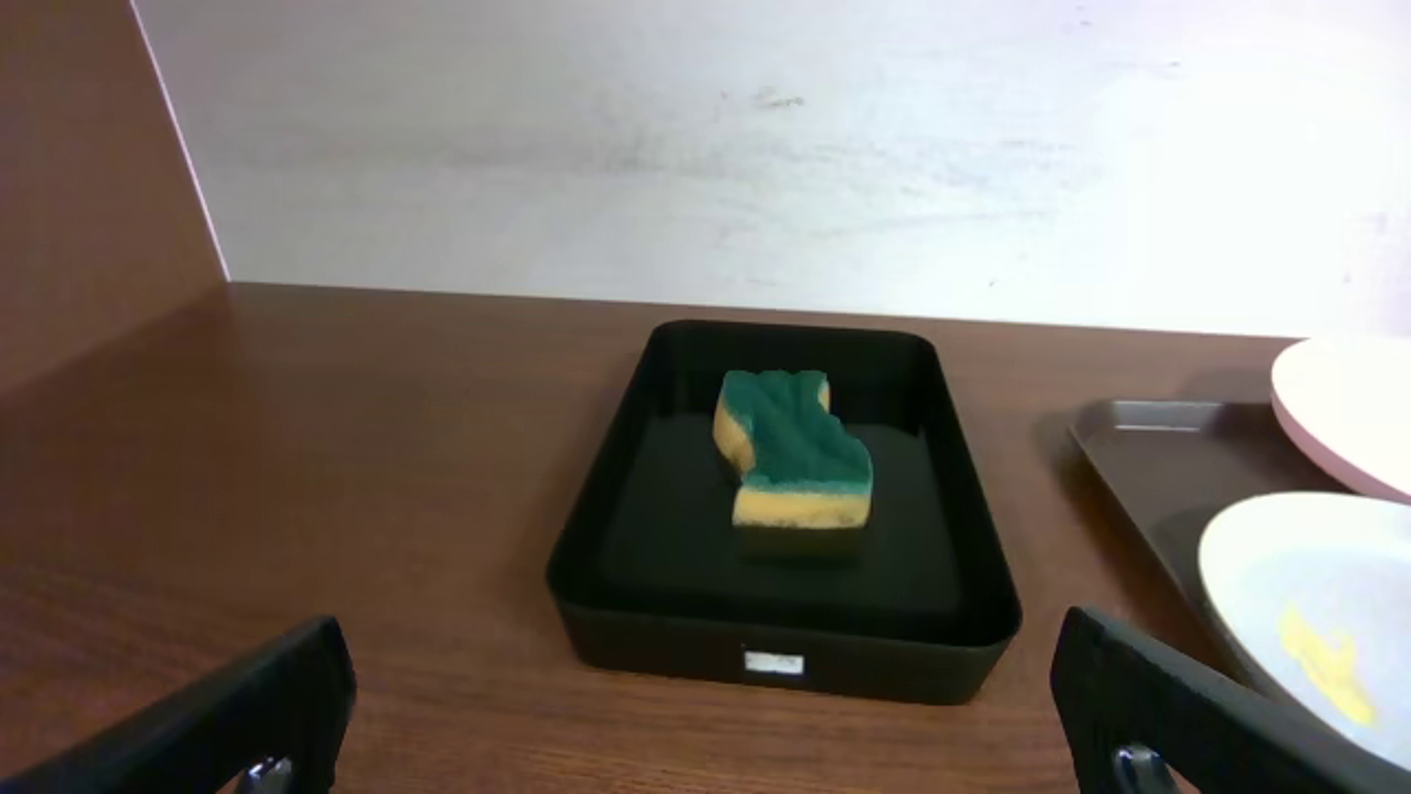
For the sponge located at x=790, y=451, the width is 0.08 m.
Between the sponge located at x=790, y=451 and the tray located at x=821, y=636, the lens is nearest to the tray.
